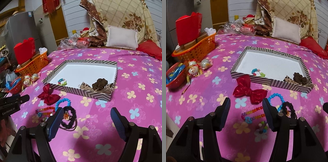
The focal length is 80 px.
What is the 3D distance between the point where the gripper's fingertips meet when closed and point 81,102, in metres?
0.134

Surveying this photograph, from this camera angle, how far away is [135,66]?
0.364m

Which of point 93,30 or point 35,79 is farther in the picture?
point 93,30

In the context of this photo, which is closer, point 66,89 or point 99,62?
point 66,89

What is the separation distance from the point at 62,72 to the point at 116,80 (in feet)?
1.016

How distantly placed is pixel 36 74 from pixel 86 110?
1.402 feet

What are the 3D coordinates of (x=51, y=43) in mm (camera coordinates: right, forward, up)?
(-642, 1446, 829)

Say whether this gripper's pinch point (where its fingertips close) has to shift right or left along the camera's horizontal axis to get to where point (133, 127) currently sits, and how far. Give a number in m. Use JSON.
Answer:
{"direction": "right", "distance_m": 0.044}

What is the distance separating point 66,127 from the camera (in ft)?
0.628

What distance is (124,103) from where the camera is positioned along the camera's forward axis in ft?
0.698

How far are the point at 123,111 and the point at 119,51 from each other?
20.89 inches

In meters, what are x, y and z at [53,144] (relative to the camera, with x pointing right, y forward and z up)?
(-0.084, 0.153, -0.176)

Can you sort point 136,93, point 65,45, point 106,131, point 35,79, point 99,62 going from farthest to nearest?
point 65,45 → point 35,79 → point 99,62 → point 136,93 → point 106,131

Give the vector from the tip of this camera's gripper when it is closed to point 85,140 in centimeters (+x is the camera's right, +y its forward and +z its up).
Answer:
(-0.1, 2.9, -10.2)

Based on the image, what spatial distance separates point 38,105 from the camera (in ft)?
0.929

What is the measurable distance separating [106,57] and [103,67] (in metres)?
0.134

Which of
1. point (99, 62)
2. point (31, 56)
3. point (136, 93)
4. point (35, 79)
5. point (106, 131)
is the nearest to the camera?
point (106, 131)

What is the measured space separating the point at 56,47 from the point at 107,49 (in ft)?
3.931

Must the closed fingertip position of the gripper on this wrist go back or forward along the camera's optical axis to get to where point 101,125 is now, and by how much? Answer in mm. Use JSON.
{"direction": "forward", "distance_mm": 52}

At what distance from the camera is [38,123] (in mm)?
215

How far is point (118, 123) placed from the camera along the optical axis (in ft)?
0.245

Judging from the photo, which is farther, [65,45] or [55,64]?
[65,45]

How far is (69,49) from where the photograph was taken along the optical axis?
0.880 meters

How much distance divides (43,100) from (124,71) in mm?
416

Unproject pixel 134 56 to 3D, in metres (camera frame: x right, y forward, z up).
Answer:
(0.394, 0.460, 0.194)

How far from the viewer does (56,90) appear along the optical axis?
1.107ft

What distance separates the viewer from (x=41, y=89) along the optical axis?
371mm
